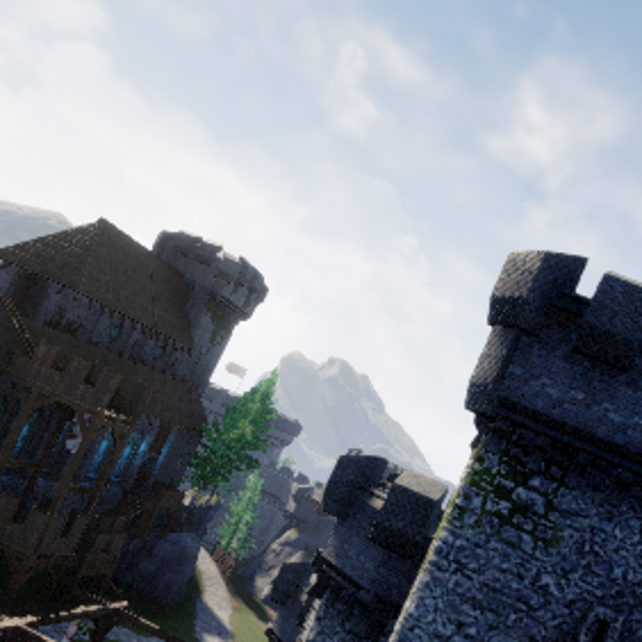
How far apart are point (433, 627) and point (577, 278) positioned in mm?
8610

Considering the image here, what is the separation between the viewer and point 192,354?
6649 centimetres

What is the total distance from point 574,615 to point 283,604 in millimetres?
21970

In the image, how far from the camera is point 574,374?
15528 millimetres

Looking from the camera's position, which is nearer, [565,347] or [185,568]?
[565,347]

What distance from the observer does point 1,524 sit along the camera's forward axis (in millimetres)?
40723

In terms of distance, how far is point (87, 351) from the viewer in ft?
170

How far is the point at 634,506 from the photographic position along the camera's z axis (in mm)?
14758

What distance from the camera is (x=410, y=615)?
15694 mm

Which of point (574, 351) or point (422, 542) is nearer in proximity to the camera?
point (574, 351)

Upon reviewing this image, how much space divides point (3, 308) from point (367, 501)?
35.4 meters

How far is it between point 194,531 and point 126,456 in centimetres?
1255

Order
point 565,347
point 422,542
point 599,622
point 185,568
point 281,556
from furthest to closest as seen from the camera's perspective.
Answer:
point 281,556 > point 185,568 > point 422,542 > point 565,347 > point 599,622

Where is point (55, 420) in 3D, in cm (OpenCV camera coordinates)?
(-1587, 656, 4869)

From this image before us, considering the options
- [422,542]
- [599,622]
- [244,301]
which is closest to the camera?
[599,622]

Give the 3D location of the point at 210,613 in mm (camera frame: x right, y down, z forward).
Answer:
(-9223, 25139, 62048)

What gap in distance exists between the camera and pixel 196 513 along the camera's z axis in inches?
2582

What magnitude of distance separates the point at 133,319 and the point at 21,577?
21851 millimetres

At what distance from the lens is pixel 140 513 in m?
60.7

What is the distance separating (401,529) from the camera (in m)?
19.4

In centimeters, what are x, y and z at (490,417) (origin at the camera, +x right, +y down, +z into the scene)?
(388, 223, 1610)

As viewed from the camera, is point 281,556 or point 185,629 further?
point 281,556

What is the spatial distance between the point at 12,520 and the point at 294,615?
1930 cm
